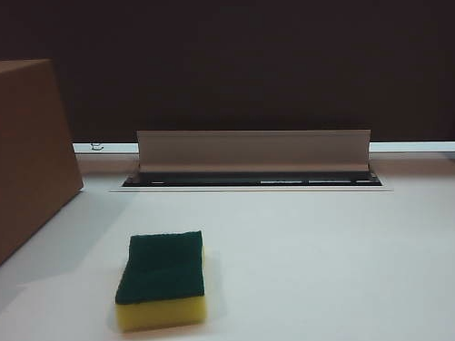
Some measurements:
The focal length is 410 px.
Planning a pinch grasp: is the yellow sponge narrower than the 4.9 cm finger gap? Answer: no
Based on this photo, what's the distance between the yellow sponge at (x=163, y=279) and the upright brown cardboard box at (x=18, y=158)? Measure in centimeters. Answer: Best guess: 22.9 cm.
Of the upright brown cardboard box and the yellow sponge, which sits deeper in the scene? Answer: The upright brown cardboard box, I'd say.
